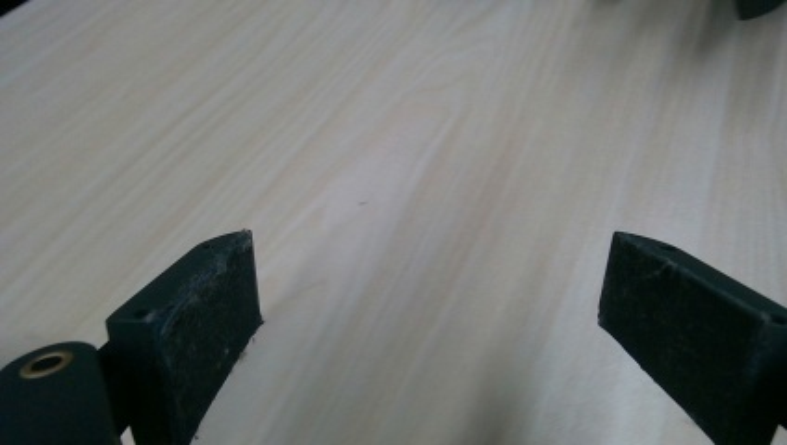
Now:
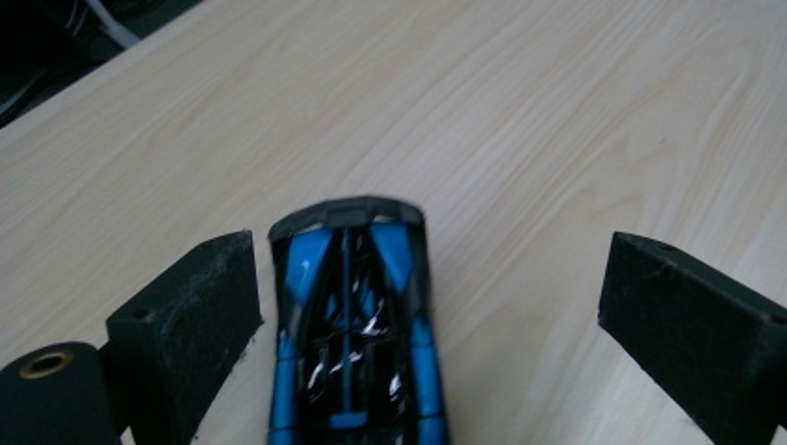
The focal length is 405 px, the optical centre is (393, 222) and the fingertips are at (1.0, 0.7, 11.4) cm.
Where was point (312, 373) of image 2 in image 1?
out of view
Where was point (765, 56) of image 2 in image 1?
[477, 93]
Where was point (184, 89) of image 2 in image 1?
out of view
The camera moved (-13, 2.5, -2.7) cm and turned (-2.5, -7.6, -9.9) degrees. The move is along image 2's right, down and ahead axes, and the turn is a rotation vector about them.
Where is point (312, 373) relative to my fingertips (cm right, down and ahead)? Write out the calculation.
Same point in image 1: out of view, so can't triangulate
Depth ≈ 14.2 cm
Right of the camera = (x - centre x) × depth / focal length = (312 - 393) × 14.2 / 405 = -2.8 cm
Down from the camera = (y - centre y) × depth / focal length = (373 - 222) × 14.2 / 405 = 5.3 cm
From the fingertips = (right, down, depth) - fingertips = (-2.8, 5.3, 14.2) - (1.0, 0.7, 11.4) = (-3.8, 4.6, 2.8) cm
Between the fingers? no
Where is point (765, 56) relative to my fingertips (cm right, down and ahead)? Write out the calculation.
Same point in image 1: (477, 93)
Lens distortion: small
Corrected for the turn = (477, 93) rotated by (2.5, 7.6, 9.9) degrees = (561, 90)
Parallax in x = 561 - 765 = -204 px
Pixels from centre = 561 - 393 = 168 px
Depth = (focal length × move right - pixels from centre × move ahead) / parallax = (405 × (-13) - 168 × (-2.7)) / (-204) = (-5265 - (-453.6)) / (-204) = -4811.4 / (-204) = 23.6 cm
Right of the camera ≈ 21.9 cm
Down from the camera ≈ -9.8 cm
From the fingertips = (right, down, depth) - fingertips = (21.9, -9.8, 23.6) - (1.0, 0.7, 11.4) = (20.9, -10.5, 12.2) cm
Between the fingers? no
